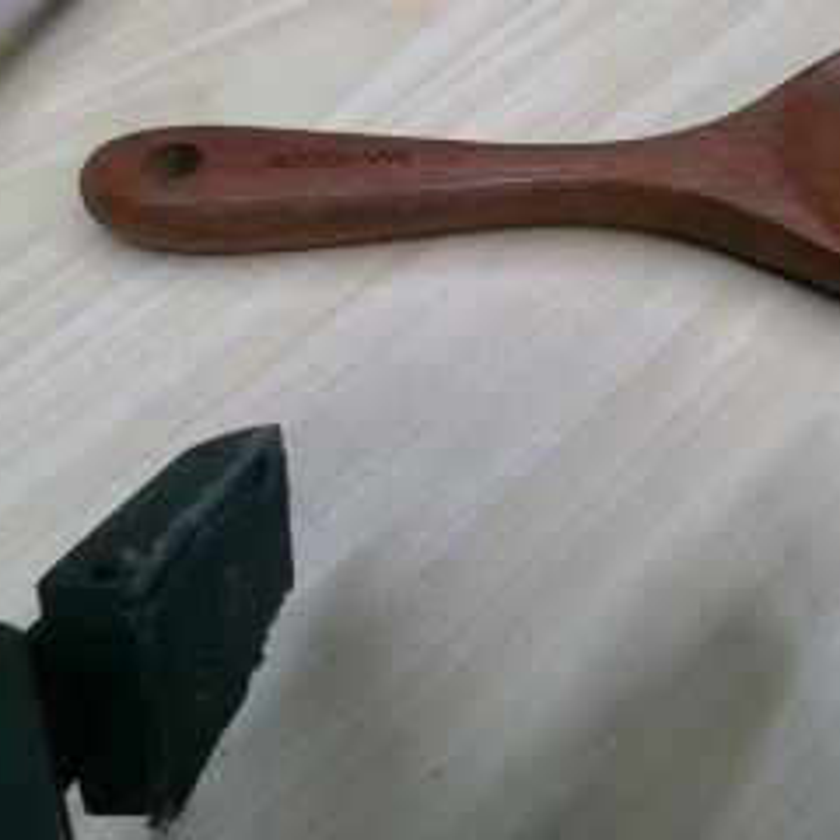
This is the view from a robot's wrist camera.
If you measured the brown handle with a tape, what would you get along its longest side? 4.0 inches.
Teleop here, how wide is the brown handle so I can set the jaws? 0.7 inches.
